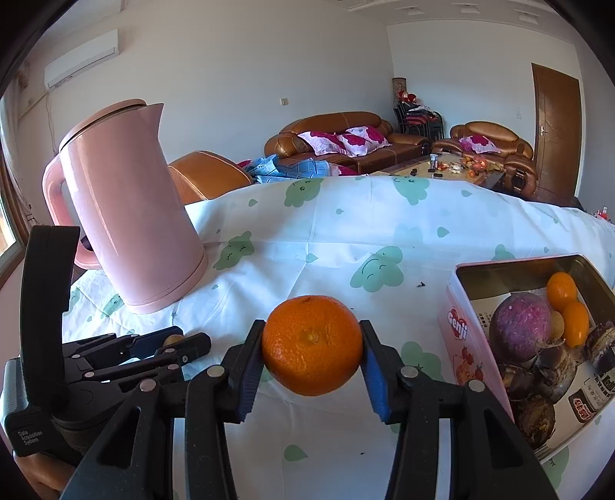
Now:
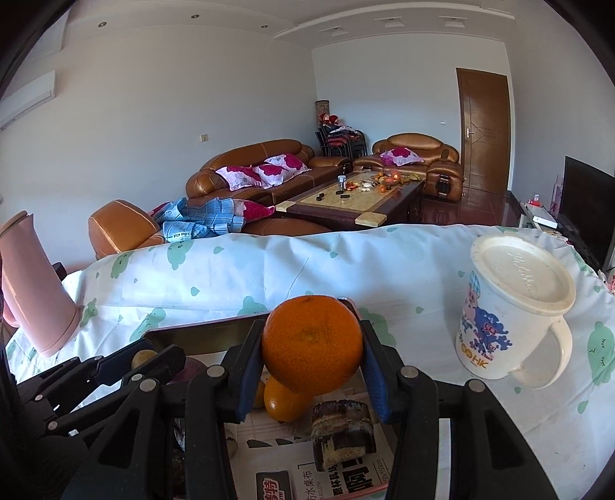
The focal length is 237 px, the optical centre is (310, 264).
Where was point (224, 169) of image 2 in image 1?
[307, 134]
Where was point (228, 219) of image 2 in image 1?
hidden
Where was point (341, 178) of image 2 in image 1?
[433, 156]
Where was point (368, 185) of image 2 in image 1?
[457, 168]
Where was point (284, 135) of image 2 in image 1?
[363, 108]
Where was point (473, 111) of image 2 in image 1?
[547, 109]
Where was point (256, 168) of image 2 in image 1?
[340, 136]
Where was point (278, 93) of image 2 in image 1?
[356, 66]
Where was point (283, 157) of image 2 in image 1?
[364, 128]
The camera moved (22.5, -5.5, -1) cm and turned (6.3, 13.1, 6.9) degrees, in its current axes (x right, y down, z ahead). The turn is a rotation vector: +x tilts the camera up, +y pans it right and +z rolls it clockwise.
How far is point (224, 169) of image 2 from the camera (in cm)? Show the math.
Match in image 1: (307, 134)
Lens distortion: too large to triangulate
Estimated depth ≈ 225.3 cm
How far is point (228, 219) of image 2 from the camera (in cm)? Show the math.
Match in image 1: hidden, so can't triangulate
Estimated depth ≈ 131.6 cm
